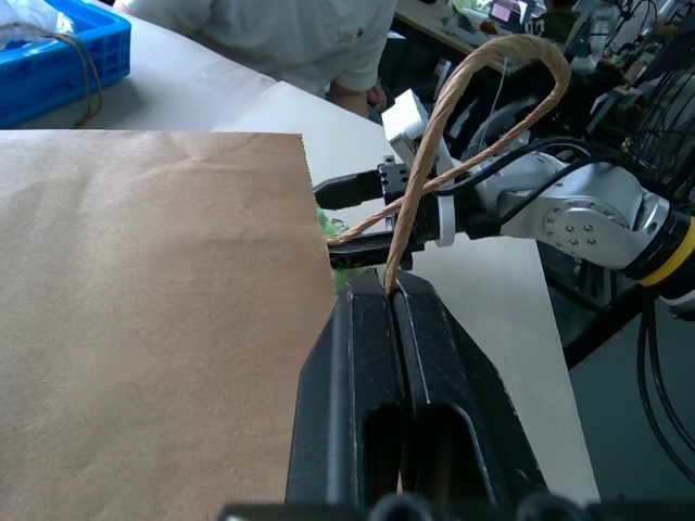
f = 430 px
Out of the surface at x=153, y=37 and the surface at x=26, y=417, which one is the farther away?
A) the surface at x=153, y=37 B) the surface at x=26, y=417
A)
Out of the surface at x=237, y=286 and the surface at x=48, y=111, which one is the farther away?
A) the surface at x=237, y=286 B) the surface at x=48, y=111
B)
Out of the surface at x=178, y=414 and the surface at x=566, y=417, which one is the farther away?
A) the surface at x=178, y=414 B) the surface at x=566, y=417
B)
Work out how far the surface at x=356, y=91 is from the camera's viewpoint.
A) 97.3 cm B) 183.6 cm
A)
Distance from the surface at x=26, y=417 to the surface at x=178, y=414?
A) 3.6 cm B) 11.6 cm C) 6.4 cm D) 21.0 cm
A)
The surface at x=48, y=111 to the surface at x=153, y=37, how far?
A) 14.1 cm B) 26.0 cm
B)
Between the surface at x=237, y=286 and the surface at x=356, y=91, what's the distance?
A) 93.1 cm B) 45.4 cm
A)
